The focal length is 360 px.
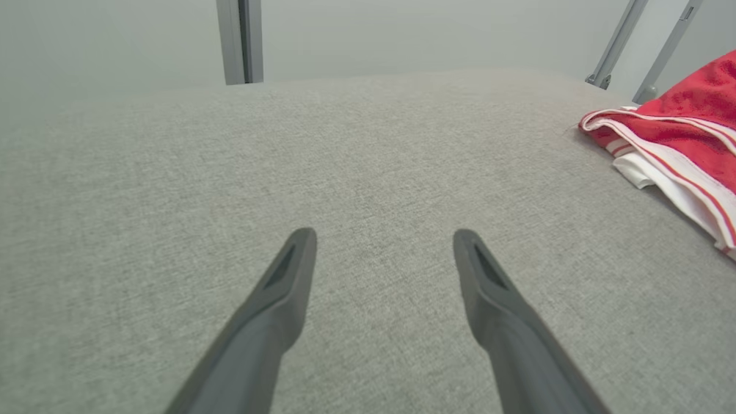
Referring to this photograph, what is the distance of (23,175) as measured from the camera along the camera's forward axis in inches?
7.97

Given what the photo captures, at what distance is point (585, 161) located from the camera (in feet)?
0.863

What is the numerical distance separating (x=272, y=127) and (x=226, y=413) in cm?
22.2

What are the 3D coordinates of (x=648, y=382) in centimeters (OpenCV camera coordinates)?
(11.9, 7.4, 14.0)

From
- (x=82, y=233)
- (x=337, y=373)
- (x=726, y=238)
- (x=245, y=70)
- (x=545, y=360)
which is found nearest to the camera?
(x=545, y=360)

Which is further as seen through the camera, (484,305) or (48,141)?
(48,141)

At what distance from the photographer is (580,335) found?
15.1 centimetres

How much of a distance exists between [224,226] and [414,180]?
0.111m

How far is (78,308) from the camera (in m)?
0.142

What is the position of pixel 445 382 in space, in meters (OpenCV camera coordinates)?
(0.029, 0.065, 0.131)

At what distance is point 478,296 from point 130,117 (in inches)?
10.59

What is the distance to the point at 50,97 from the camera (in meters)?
0.504

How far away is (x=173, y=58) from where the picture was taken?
1.793 ft

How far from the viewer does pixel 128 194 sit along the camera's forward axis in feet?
0.638

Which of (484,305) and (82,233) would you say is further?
(82,233)

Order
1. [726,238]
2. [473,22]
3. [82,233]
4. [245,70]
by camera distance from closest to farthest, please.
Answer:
[82,233] < [726,238] < [245,70] < [473,22]

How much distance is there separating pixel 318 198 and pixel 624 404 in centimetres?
16.9

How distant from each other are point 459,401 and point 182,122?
0.242m

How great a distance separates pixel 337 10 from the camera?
24.59 inches

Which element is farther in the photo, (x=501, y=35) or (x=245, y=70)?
(x=501, y=35)

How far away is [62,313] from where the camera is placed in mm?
139

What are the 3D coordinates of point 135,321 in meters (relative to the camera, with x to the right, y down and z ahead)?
(-0.086, 0.043, 0.139)

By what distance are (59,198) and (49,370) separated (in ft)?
0.329
